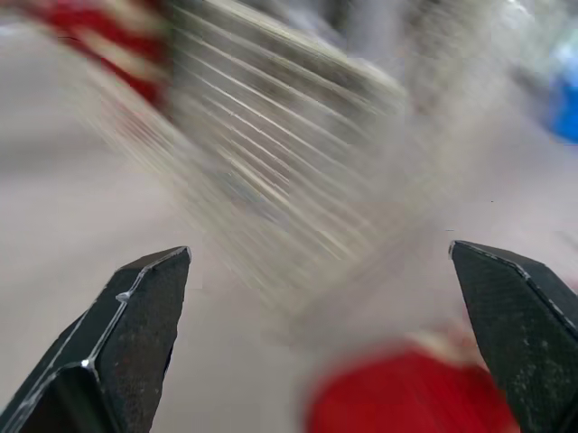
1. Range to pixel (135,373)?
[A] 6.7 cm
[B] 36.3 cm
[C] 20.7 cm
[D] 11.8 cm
[A]
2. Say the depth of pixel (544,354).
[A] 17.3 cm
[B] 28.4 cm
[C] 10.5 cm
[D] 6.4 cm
[D]
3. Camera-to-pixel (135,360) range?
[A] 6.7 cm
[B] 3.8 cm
[A]
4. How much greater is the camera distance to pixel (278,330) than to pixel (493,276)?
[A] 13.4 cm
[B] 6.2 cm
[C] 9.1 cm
[A]
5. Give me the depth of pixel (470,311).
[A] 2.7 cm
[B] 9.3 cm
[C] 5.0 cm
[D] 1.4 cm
[B]
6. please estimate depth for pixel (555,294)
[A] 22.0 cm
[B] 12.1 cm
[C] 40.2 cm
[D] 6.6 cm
[D]
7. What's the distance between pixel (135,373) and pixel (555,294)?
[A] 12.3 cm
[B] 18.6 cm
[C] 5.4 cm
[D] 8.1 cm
[D]
